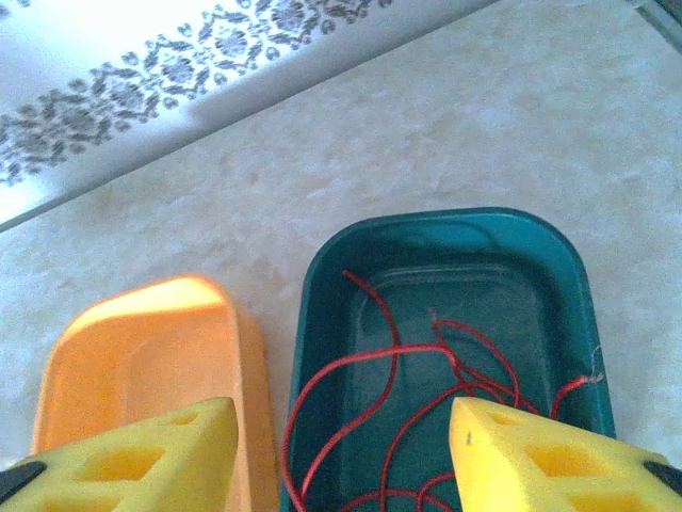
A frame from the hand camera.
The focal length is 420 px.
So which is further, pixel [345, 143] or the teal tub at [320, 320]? pixel [345, 143]
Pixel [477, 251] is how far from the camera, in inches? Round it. 11 in
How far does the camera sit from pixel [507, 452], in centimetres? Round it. 7 cm
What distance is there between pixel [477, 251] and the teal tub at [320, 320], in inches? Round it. 5 in
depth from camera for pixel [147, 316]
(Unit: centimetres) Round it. 34 cm
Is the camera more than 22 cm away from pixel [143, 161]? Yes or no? yes
